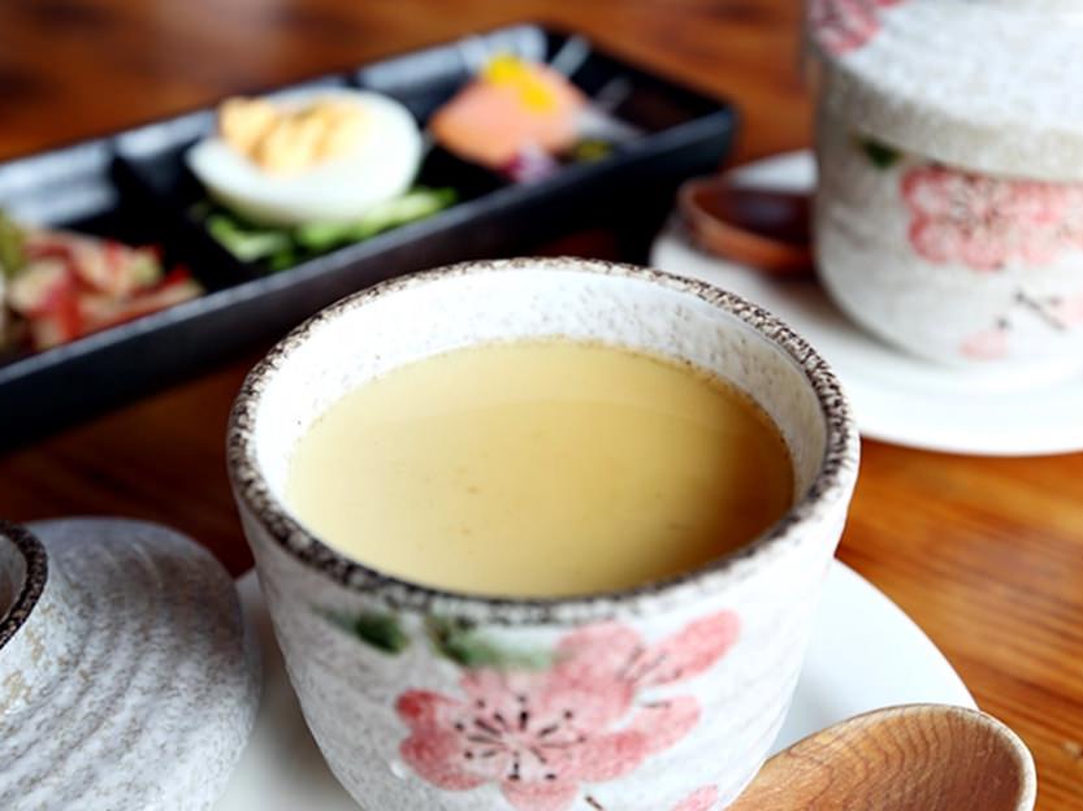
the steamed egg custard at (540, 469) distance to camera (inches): 11
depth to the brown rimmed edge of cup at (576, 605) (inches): 9
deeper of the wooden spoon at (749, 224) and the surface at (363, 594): wooden spoon at (749, 224)
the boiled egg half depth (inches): 18
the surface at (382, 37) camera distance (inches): 21
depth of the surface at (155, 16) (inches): 22
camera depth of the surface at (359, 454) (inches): 11
